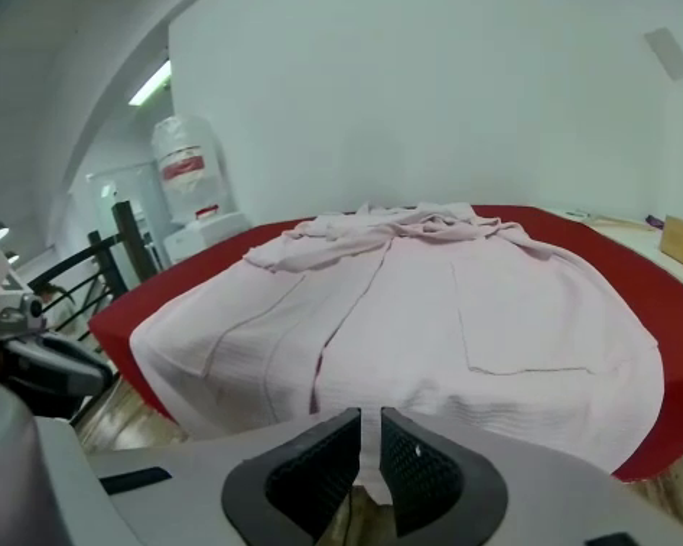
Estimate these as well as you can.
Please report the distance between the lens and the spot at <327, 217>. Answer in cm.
~67.5 cm.

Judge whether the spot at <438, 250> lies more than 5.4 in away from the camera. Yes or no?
Yes.

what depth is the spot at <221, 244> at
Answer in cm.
~75.6 cm.

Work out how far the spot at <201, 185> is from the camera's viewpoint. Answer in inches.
~32.1 in.

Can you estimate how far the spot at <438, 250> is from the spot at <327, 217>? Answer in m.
~0.443 m.

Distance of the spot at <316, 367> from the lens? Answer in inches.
~5.3 in.

